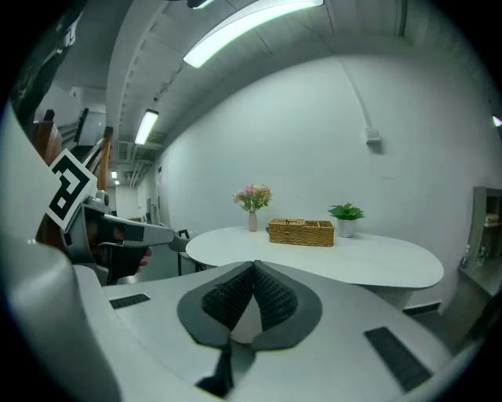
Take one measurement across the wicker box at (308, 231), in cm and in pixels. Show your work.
Physical size ≈ 30.7 cm
Endpoints: (269, 230), (334, 233)
Size in the image = √((334 - 269)² + (233 - 230)²) = 65 px
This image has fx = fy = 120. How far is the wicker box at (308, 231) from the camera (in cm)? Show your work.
Depth = focal length · physical size / size in the image = 120 · 30.7 / 65 = 56.7 cm
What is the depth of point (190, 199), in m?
1.727
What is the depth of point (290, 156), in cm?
84.8
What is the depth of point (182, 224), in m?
1.958
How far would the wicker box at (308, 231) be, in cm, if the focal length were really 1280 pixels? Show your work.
Depth = focal length · physical size / size in the image = 1280 · 30.7 / 65 = 604.6 cm
